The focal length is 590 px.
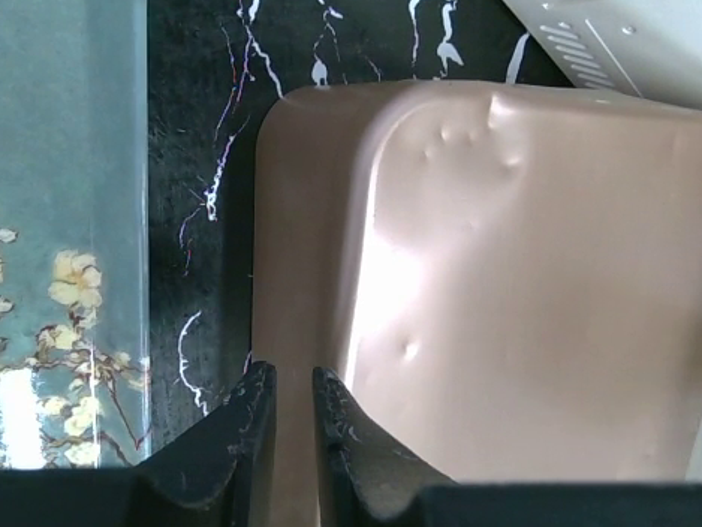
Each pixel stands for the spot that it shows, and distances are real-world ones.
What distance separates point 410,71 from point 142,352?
0.134 m

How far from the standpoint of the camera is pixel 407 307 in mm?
148

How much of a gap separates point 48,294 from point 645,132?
0.180 meters

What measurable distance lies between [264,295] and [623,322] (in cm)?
11.9

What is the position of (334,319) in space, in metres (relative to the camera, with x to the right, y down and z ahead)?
(-0.004, 0.014, 0.143)

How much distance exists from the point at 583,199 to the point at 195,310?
0.122m

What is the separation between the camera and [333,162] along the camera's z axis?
0.144 m

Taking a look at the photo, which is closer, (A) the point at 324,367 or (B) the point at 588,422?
(A) the point at 324,367

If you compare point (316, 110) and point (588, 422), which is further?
point (588, 422)

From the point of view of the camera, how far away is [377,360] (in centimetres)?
14.7

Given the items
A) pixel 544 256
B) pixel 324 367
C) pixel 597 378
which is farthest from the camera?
pixel 597 378

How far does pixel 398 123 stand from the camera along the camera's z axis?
135 mm

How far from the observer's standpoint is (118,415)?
0.166m

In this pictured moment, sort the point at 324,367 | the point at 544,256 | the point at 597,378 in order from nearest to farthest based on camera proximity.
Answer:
the point at 324,367, the point at 544,256, the point at 597,378

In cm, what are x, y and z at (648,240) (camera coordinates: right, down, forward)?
(9.6, -0.7, 19.6)

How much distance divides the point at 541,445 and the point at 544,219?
0.075 m

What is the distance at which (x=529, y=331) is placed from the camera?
17.4 centimetres

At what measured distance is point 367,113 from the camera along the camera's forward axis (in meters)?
0.138

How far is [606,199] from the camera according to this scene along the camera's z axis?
0.180 metres

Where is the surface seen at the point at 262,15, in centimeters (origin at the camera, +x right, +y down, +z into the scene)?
(-2.7, -7.4, 17.8)

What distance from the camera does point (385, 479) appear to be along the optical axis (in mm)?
75

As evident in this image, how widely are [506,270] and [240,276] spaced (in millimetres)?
85
